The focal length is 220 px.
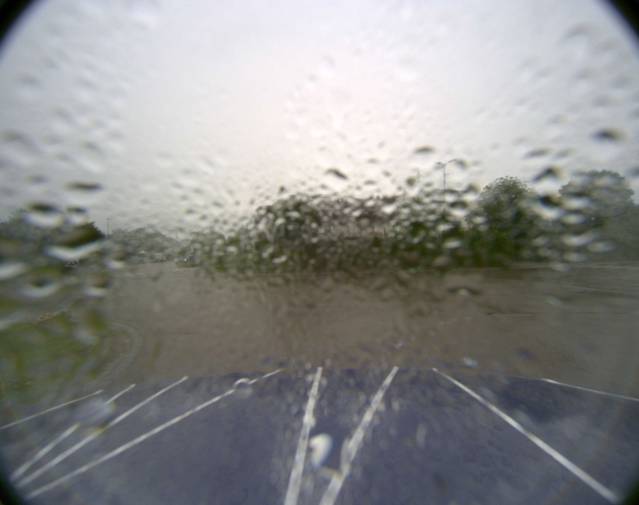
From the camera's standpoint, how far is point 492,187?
24.0 meters

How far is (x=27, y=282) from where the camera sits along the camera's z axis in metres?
17.0

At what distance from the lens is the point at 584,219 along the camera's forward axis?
2784 cm

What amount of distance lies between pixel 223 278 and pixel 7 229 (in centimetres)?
2392

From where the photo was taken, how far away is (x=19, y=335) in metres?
5.26

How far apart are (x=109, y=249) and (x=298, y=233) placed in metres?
43.8

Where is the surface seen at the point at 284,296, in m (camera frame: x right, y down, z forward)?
(-1.45, 1.65, 9.04)

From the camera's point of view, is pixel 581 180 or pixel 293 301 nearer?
pixel 293 301

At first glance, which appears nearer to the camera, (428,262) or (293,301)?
(293,301)

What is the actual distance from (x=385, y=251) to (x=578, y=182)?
31454 mm

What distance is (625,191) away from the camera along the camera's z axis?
26345mm

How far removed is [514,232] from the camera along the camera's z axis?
72.5 ft

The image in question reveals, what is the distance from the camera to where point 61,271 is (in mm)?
20767

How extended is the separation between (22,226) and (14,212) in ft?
5.97

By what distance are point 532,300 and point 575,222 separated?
34.3 metres

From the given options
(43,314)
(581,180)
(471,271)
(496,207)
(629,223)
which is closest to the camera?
(43,314)

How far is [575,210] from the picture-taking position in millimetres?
28339

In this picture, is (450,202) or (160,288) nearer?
(160,288)

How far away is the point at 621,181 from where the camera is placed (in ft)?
87.5

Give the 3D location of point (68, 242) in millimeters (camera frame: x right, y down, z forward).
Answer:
(-22399, -1125, 19919)

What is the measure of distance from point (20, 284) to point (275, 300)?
2228cm

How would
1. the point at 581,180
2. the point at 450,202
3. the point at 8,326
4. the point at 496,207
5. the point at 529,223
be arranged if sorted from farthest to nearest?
the point at 450,202 > the point at 581,180 > the point at 496,207 > the point at 529,223 > the point at 8,326

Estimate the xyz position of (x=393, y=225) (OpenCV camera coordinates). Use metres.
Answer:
(14.40, -5.78, 44.70)
